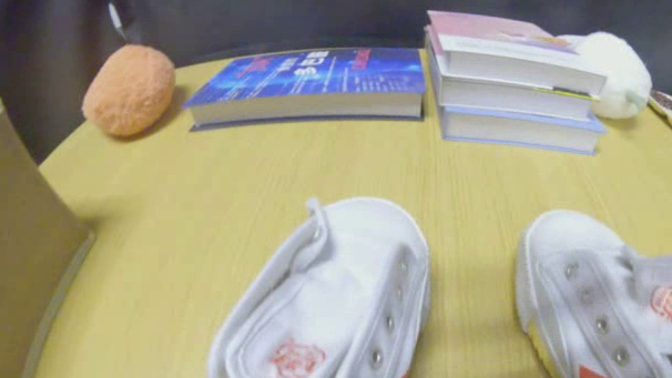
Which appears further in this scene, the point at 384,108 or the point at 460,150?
the point at 384,108

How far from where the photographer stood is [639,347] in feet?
0.32

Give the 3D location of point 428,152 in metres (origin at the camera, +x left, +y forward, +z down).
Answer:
(-0.082, 0.323, -0.040)

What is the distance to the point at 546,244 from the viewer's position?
182 millimetres

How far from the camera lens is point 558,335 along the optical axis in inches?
5.44

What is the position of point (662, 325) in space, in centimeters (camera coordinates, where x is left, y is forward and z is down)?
(-13.7, 9.7, 5.7)

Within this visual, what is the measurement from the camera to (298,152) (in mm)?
345

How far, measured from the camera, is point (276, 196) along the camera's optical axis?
0.971 feet

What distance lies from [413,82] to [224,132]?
8.38 inches

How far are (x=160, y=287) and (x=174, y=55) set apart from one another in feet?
2.36

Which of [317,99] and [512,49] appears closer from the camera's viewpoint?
[512,49]

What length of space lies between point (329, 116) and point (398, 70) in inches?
4.08

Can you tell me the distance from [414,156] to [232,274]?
7.48 inches

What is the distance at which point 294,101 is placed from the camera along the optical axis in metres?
0.38

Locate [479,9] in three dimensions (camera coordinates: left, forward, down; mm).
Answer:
(-252, 603, -430)

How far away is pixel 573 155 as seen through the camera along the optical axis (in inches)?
12.24

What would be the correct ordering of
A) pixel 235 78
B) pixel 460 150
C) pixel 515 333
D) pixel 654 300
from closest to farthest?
pixel 654 300 < pixel 515 333 < pixel 460 150 < pixel 235 78

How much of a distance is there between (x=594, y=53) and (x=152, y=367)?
55.1cm

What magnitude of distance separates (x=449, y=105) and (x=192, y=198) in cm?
25.4

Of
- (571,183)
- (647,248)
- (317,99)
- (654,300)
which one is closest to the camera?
(654,300)

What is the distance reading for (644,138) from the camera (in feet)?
1.14

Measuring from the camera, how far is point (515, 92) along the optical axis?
1.022ft

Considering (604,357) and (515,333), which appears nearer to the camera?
(604,357)
